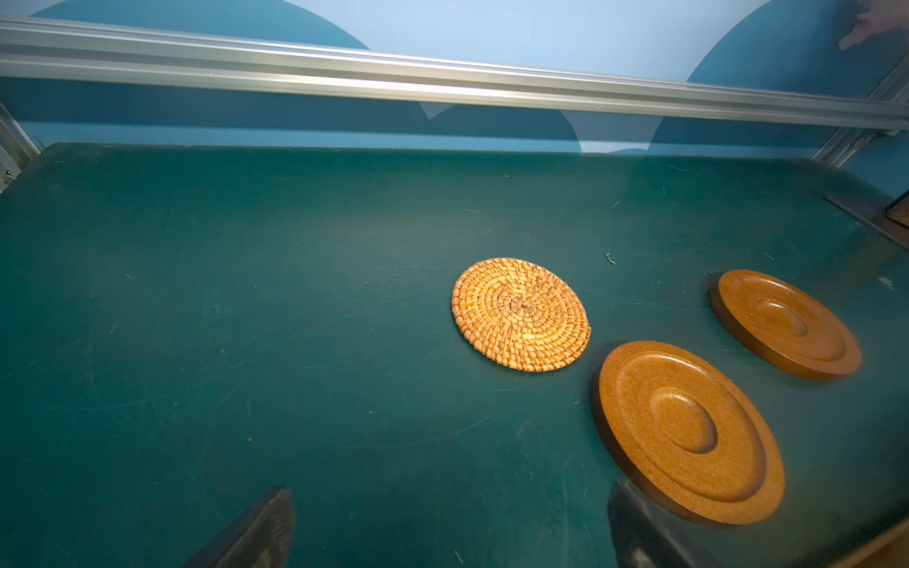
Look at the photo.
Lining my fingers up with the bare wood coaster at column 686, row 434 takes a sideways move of 13.7cm to the right.
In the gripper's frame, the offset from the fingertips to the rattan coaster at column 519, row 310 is 4.9cm to the right, 2.5cm down and 13.8cm forward.
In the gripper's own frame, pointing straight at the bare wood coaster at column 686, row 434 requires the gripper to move down.
